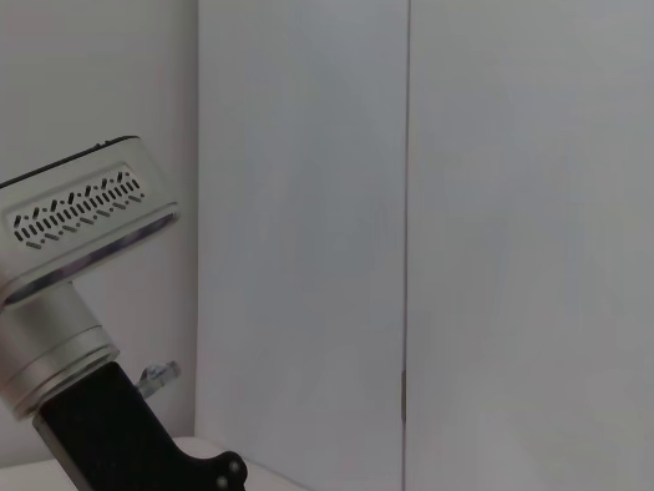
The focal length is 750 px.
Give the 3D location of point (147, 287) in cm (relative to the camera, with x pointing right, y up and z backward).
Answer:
(-23.8, -5.5, -100.8)

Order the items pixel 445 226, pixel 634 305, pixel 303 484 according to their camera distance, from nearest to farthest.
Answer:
pixel 634 305 → pixel 445 226 → pixel 303 484

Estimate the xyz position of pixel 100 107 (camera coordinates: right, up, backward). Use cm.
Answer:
(-28.9, 17.6, -96.5)

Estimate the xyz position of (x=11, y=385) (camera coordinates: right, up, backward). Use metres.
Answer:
(-0.152, -0.068, -0.371)

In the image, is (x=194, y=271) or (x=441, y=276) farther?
(x=194, y=271)

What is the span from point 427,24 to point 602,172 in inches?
9.03

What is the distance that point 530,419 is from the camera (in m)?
0.613

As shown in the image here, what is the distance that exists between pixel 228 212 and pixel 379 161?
0.961ft

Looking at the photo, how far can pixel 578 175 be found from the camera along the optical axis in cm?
57.3

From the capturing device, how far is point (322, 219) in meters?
0.823

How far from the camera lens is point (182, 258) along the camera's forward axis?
1038 millimetres

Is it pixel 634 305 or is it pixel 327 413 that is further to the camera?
pixel 327 413

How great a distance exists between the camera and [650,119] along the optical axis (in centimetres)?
52.8

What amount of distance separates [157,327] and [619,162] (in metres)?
0.666

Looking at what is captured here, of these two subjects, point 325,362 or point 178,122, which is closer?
point 325,362

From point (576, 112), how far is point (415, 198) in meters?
0.181

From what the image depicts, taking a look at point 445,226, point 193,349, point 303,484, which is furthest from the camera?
point 193,349

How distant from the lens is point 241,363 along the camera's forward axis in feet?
3.137

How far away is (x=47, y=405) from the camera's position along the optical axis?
372 millimetres

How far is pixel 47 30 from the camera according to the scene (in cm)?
92.1

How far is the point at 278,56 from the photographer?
2.899ft

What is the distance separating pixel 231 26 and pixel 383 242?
1.304 ft

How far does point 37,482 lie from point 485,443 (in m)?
0.499
